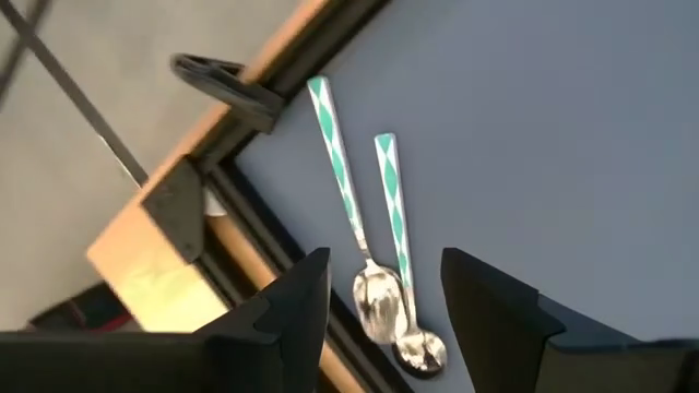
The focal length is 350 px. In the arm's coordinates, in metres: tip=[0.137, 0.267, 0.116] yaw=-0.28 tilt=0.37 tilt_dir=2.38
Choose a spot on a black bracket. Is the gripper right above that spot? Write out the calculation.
Black bracket: pixel (224, 81)
Going straight down, the gripper lands at: (431, 198)
Offset right in the image ≈ -0.123 m
Offset up in the image ≈ 0.072 m
Image right, in the arm's axes = (cos(yaw), sin(yaw)) = (cos(-0.28), sin(-0.28)) = (0.961, -0.276)
Image up, in the arm's axes = (-sin(yaw), cos(yaw)) = (0.276, 0.961)
Move = offset right * image right + offset up * image up = -0.123 * (0.961, -0.276) + 0.072 * (0.276, 0.961) = (-0.098, 0.103) m
New position = tip + move = (0.137, 0.267) + (-0.098, 0.103) = (0.039, 0.370) m
Length of the move = sqrt((-0.098)^2 + 0.103^2) = 0.142 m
Lined up (within 0.02 m)? 0.142 >= 0.02, so no
